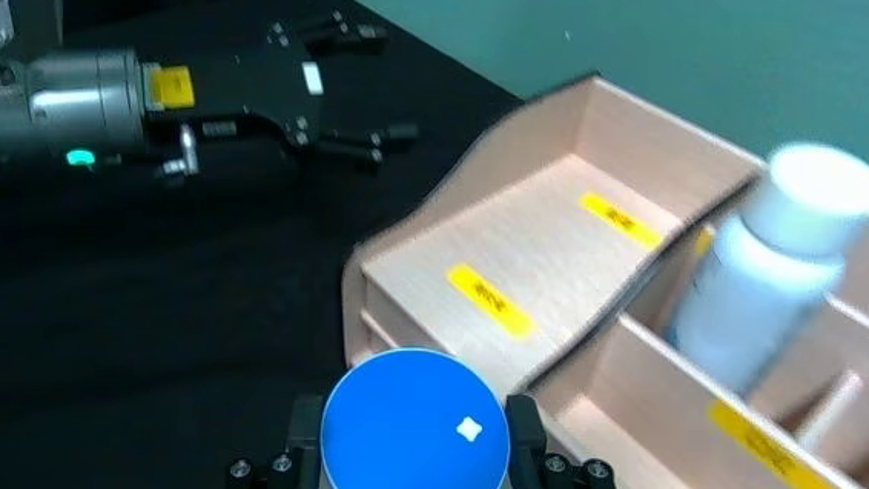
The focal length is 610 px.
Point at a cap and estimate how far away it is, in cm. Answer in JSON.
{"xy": [811, 205], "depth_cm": 19.5}
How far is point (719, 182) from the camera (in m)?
0.319
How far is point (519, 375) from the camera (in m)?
0.266
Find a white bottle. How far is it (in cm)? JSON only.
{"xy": [774, 262], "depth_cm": 21.0}
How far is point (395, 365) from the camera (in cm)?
16.1
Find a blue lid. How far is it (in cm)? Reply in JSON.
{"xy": [415, 434], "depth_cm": 15.1}
